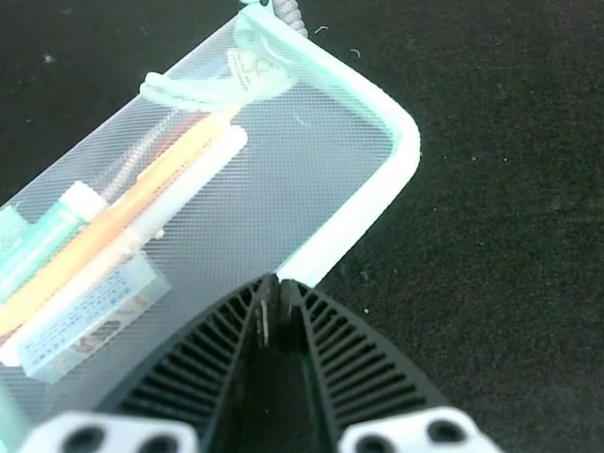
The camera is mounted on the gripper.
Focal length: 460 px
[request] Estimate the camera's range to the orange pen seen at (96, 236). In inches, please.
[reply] The camera is 7.8 inches from the orange pen seen at (96, 236).
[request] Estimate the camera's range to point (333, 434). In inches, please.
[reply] The camera is 3.1 inches from point (333, 434).
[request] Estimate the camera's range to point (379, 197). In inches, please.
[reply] The camera is 6.7 inches from point (379, 197).
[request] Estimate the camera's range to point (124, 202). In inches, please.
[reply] The camera is 7.8 inches from point (124, 202).
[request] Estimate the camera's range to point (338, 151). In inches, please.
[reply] The camera is 8.1 inches from point (338, 151).
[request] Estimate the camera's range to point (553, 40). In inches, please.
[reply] The camera is 10.1 inches from point (553, 40).
